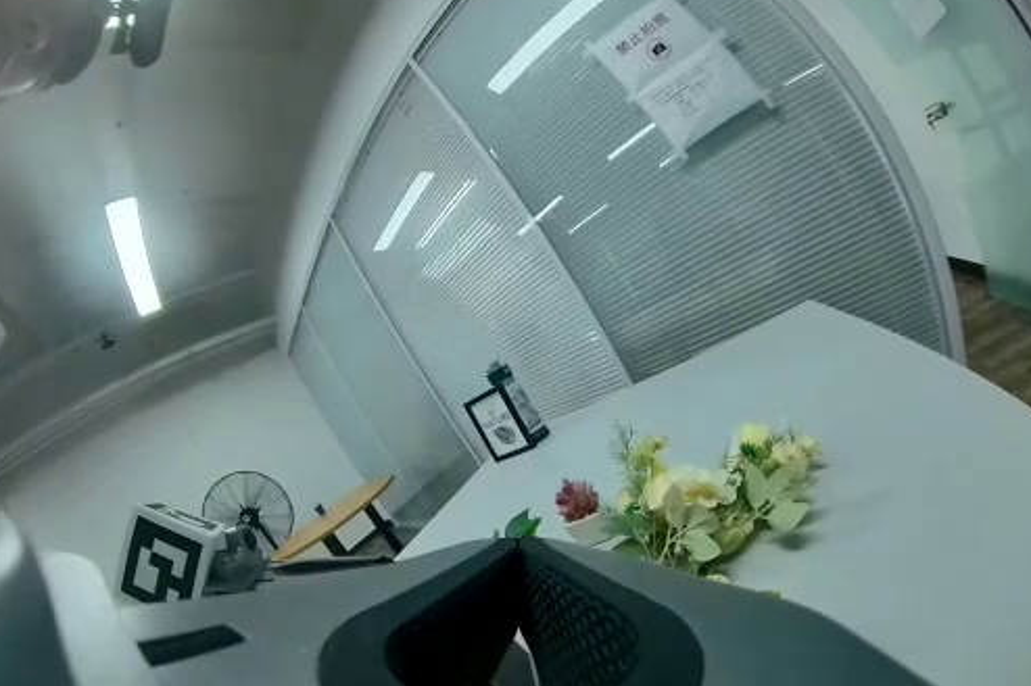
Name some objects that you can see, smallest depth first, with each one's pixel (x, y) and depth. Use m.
1. yellow flower bouquet: [691, 518], 0.230 m
2. small red potted plant: [577, 503], 0.359 m
3. black electric fan: [253, 499], 2.056 m

